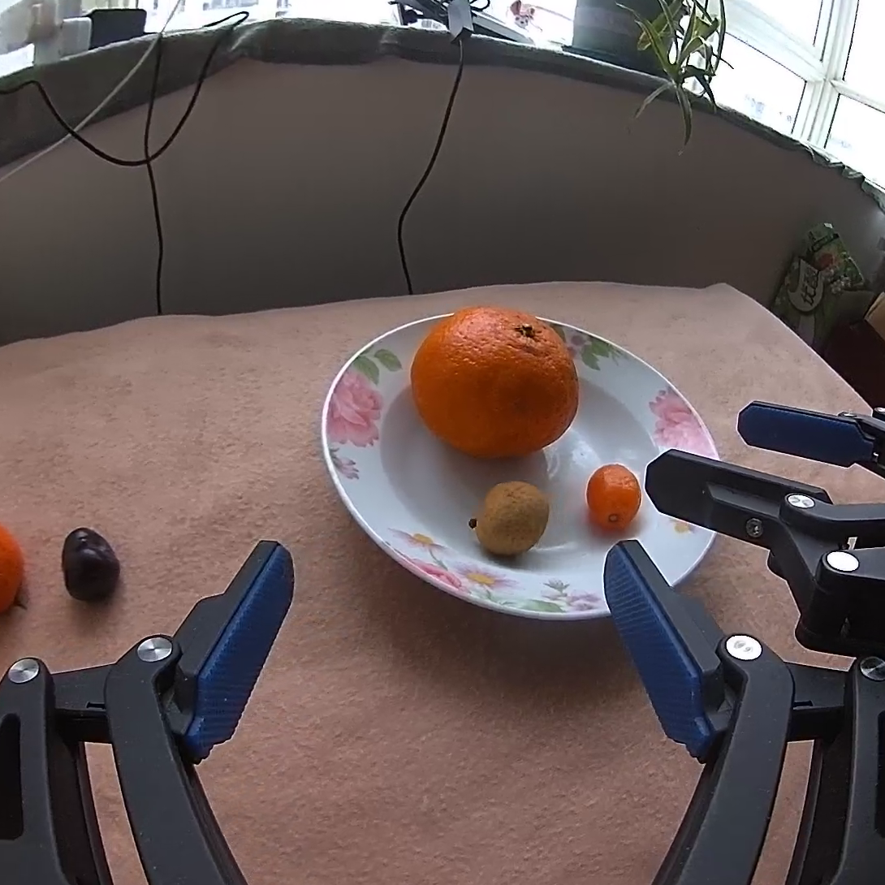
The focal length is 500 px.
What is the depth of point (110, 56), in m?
0.248
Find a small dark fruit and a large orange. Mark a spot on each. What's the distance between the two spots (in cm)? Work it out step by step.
Small dark fruit: pixel (91, 569), depth ≈ 14.2 cm
Large orange: pixel (497, 390), depth ≈ 19.3 cm
Offset in the image plane ≈ 16.3 cm
Depth offset = 19.3 − 14.2 = 5.1 cm
Distance = √(offset in the image plane² + depth offset²) = √(16.3² + 5.1²) = 17.1 cm
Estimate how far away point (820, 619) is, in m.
0.070
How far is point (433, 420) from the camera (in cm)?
20.9
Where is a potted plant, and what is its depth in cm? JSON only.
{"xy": [654, 15], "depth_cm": 34.1}
